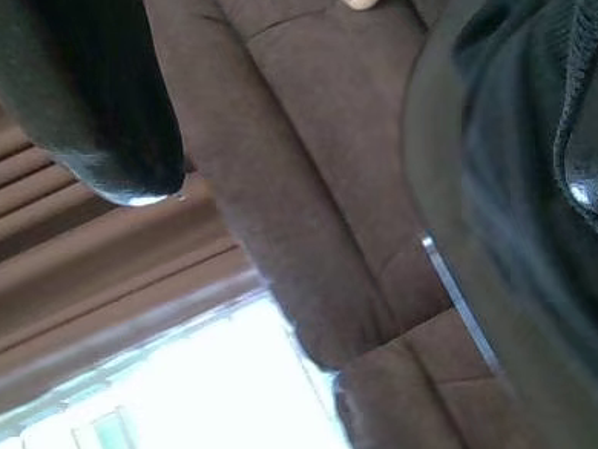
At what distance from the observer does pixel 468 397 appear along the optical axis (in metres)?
0.854

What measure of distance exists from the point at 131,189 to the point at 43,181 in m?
1.203

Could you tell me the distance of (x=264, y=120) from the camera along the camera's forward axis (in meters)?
0.993

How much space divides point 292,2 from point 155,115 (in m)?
0.931

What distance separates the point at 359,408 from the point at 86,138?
2.981ft

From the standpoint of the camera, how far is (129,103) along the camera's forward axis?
0.268 ft

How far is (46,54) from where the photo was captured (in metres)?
0.066

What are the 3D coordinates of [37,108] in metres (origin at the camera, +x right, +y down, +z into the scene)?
(-0.030, -0.013, 0.073)

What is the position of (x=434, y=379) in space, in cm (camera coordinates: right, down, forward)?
(20.3, 23.1, 88.2)

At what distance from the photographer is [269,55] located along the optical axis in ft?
3.243

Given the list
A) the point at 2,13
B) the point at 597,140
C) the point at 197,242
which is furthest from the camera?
the point at 197,242

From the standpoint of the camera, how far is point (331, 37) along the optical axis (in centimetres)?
93.4

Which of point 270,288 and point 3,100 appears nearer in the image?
point 3,100

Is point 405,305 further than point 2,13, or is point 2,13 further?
point 405,305

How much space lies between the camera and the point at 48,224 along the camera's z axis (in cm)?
121.8

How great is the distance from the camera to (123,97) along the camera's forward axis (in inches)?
3.14

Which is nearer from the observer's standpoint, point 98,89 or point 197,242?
point 98,89

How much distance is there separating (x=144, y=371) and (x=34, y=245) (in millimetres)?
329

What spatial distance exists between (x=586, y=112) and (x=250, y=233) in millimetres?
928

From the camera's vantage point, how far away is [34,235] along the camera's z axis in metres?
1.221

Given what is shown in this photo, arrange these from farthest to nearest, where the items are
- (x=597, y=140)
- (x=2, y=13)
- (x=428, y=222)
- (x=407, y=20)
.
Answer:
1. (x=407, y=20)
2. (x=428, y=222)
3. (x=597, y=140)
4. (x=2, y=13)

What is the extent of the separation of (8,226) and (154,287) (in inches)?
11.73

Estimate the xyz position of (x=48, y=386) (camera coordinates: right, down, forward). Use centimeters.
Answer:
(-48.2, 31.5, 121.5)
